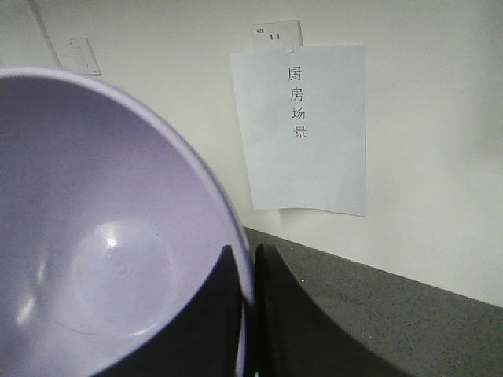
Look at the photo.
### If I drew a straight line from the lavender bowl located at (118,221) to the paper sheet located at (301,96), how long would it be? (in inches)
About 19.8 in apart.

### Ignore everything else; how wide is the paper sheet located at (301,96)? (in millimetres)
Looks like 205 mm.

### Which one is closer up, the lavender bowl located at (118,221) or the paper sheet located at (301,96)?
The lavender bowl, I think.

